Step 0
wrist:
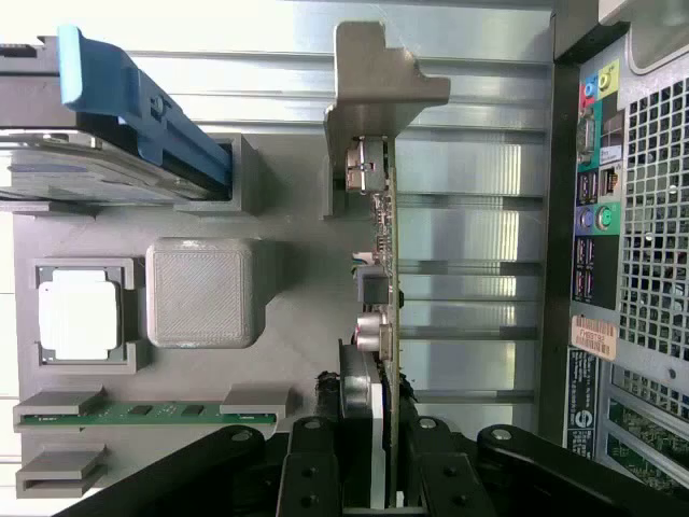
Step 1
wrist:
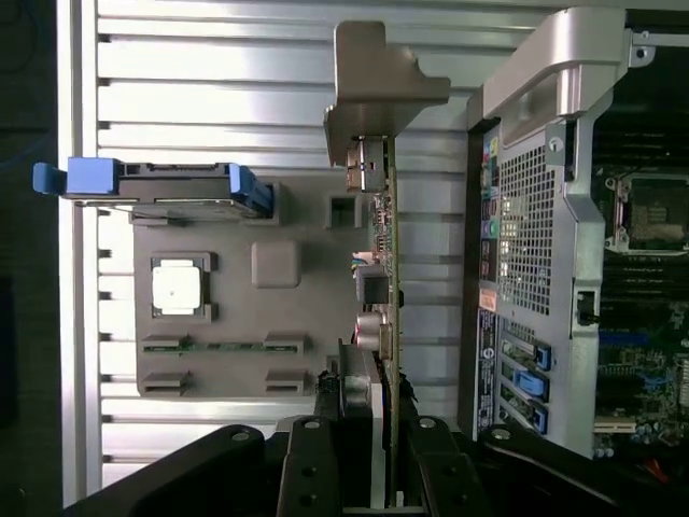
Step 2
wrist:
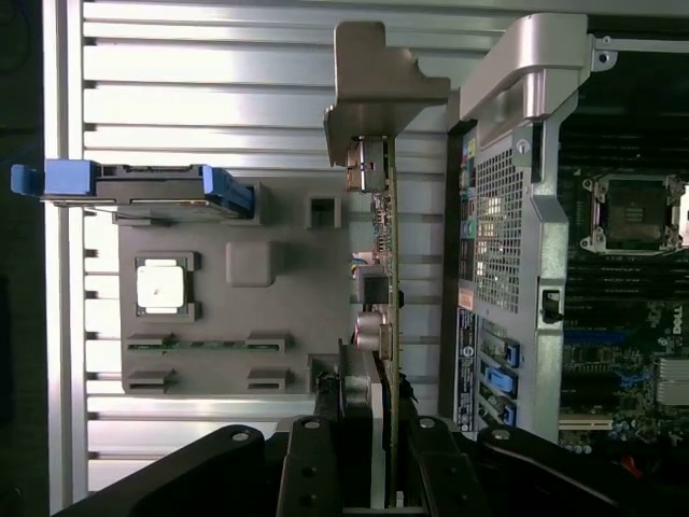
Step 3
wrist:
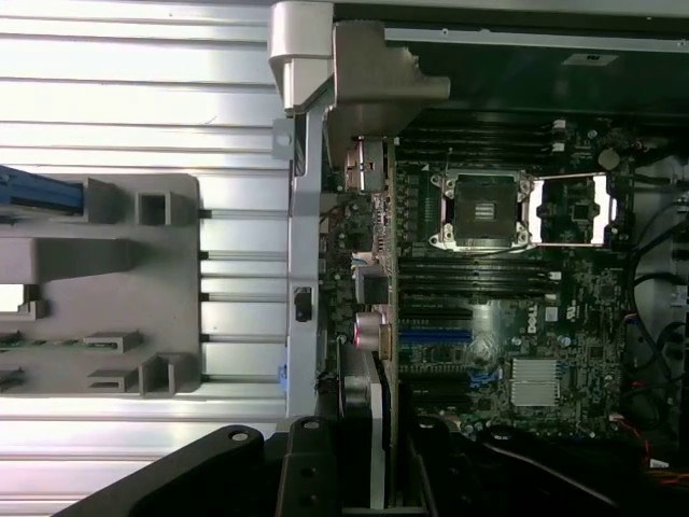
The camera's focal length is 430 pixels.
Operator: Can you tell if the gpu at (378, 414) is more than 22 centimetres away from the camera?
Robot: No.
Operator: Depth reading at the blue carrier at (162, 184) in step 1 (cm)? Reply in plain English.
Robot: The blue carrier at (162, 184) in step 1 is at a depth of 24.4 centimetres.
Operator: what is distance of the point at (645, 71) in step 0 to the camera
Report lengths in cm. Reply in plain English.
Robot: The point at (645, 71) in step 0 appears at a camera distance of 18.3 centimetres.
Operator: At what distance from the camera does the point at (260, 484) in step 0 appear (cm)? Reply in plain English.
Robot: Looking through the camera, the point at (260, 484) in step 0 is about 9.6 centimetres away.
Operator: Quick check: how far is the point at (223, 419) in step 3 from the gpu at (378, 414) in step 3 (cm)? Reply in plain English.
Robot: Taking depth into account, the point at (223, 419) in step 3 and the gpu at (378, 414) in step 3 are 34.1 centimetres apart.
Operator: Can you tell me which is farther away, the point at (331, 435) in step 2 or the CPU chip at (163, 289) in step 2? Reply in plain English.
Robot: Measured from the camera, the farther of the point at (331, 435) in step 2 and the CPU chip at (163, 289) in step 2 is the CPU chip at (163, 289) in step 2.
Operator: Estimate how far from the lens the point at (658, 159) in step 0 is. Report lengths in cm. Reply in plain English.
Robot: From where the picture was taken, the point at (658, 159) in step 0 is about 17.5 centimetres away.
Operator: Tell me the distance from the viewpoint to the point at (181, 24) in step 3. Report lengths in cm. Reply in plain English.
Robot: From where the picture was taken, the point at (181, 24) in step 3 is about 39.5 centimetres away.
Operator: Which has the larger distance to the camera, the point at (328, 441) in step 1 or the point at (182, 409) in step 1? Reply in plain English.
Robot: Between the point at (328, 441) in step 1 and the point at (182, 409) in step 1, the object deeper in the scene is the point at (182, 409) in step 1.
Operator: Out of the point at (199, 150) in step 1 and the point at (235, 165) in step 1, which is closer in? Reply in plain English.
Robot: For the point at (199, 150) in step 1 versus the point at (235, 165) in step 1, closer to the camera is the point at (235, 165) in step 1.
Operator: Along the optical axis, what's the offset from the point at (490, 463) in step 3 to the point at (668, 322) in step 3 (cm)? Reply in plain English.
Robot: The depth gap between the point at (490, 463) in step 3 and the farther point at (668, 322) in step 3 is 31.7 centimetres.
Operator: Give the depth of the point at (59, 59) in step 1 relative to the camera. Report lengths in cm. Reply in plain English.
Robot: The point at (59, 59) in step 1 has a depth from the camera of 39.5 centimetres.
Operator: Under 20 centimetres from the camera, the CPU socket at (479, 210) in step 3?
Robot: No.
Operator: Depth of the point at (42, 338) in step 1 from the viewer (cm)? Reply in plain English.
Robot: The depth of the point at (42, 338) in step 1 is 132.9 centimetres.
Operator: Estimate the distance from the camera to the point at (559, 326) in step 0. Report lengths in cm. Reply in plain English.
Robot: The estimated depth of the point at (559, 326) in step 0 from the camera is 21.9 centimetres.
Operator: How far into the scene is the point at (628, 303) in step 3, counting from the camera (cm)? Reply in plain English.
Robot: The depth of the point at (628, 303) in step 3 is 39.8 centimetres.
